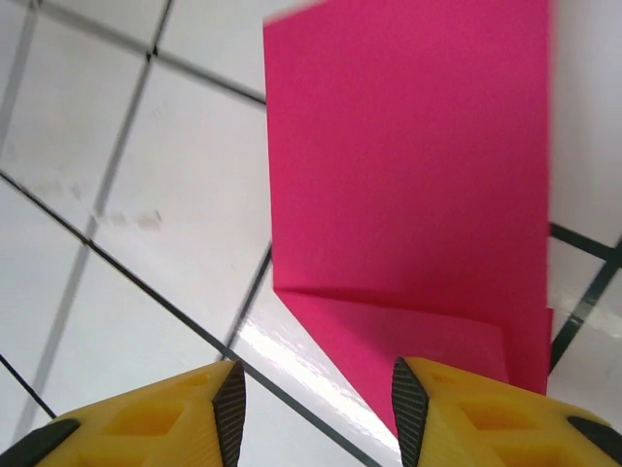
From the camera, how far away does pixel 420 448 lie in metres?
0.074

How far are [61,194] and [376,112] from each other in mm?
177

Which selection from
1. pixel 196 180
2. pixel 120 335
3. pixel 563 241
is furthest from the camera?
pixel 120 335

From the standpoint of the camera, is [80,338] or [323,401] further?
[80,338]

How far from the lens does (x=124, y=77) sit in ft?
0.613

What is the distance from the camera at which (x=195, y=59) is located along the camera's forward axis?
168 millimetres

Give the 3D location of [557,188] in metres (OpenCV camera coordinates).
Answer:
(0.073, -0.015, 0.113)

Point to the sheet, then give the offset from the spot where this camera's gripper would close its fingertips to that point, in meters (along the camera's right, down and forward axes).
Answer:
(407,165), offset (0.030, -0.058, 0.035)

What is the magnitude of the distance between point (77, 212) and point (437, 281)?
18.5cm

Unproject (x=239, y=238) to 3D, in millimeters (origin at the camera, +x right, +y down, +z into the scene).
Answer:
(-30, 0, 160)

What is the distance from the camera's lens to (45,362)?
216mm

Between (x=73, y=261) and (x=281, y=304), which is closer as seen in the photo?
(x=281, y=304)

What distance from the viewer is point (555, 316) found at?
0.114 m

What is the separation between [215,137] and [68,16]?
123mm

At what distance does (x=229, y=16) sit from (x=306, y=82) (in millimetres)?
50

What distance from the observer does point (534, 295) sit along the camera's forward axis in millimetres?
112

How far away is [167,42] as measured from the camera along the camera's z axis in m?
0.175

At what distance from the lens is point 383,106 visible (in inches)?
5.20
